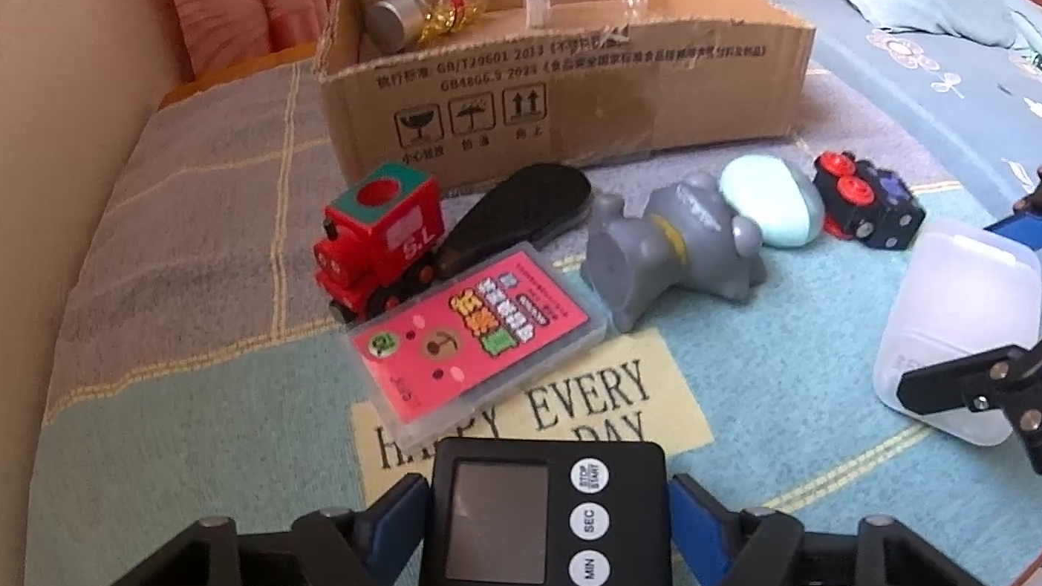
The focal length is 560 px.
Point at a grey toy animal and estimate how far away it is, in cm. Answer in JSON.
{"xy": [689, 241], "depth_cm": 19.9}
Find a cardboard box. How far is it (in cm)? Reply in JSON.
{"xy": [714, 67], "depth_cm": 24.1}
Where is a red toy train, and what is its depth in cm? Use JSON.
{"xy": [384, 228], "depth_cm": 18.7}
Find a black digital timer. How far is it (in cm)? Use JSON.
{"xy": [532, 526], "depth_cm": 14.7}
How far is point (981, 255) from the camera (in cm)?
17.2
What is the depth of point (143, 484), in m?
0.17
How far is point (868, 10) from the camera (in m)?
0.80
